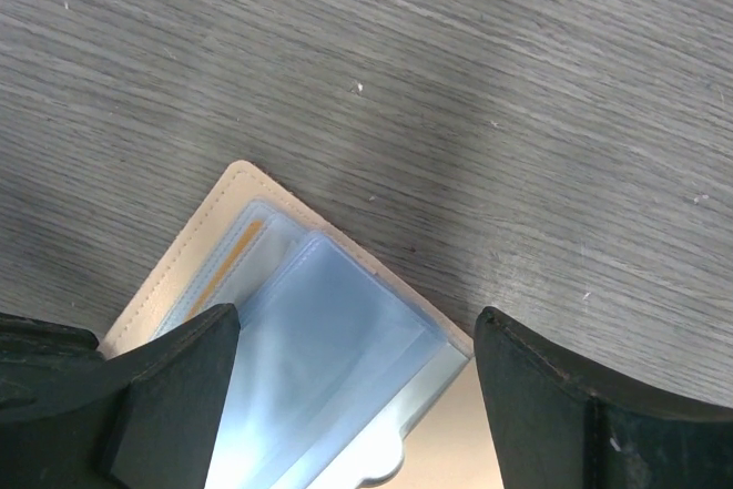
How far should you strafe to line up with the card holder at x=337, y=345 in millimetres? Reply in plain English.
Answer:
Centering the tool tip on the card holder at x=337, y=345 calls for a sideways translation of 5 millimeters left.
